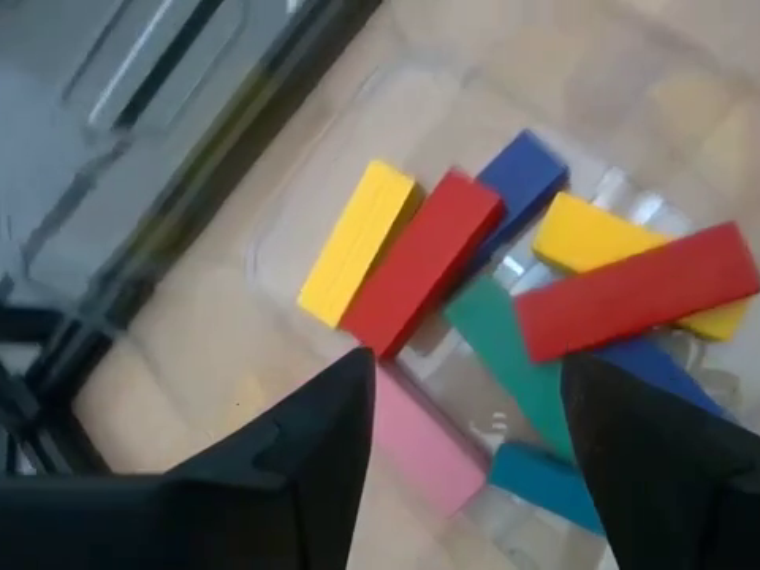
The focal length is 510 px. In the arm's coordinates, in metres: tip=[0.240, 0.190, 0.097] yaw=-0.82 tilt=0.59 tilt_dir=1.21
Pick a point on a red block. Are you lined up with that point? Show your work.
Red block: at (410, 279)
Where the gripper would land: (515, 379)
Error right in the image ~ -0.037 m
Error up in the image ~ 0.037 m
Image right, in the arm's axes = (cos(yaw), sin(yaw)) = (cos(-0.82), sin(-0.82)) = (0.682, -0.731)
Image up, in the arm's axes = (-sin(yaw), cos(yaw)) = (0.731, 0.682)
Move = error right * image right + error up * image up = -0.037 * (0.682, -0.731) + 0.037 * (0.731, 0.682) = (0.002, 0.052) m
Target = tip + move = (0.240, 0.190) + (0.002, 0.052) = (0.242, 0.242) m
Distance to move = sqrt(0.002**2 + 0.052**2) = 0.052 m
Lined up (within 0.02 m)? 0.052 >= 0.02, so no
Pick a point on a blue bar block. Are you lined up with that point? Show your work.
Blue bar block: at (523, 173)
Where the gripper would land: (515, 379)
Error right in the image ~ 0.006 m
Error up in the image ~ 0.078 m
Image right, in the arm's axes = (cos(yaw), sin(yaw)) = (cos(-0.82), sin(-0.82)) = (0.682, -0.731)
Image up, in the arm's axes = (-sin(yaw), cos(yaw)) = (0.731, 0.682)
Move = error right * image right + error up * image up = 0.006 * (0.682, -0.731) + 0.078 * (0.731, 0.682) = (0.061, 0.049) m
Target = tip + move = (0.240, 0.190) + (0.061, 0.049) = (0.301, 0.239) m
Distance to move = sqrt(0.061**2 + 0.049**2) = 0.078 m
Lined up (within 0.02 m)? 0.078 >= 0.02, so no
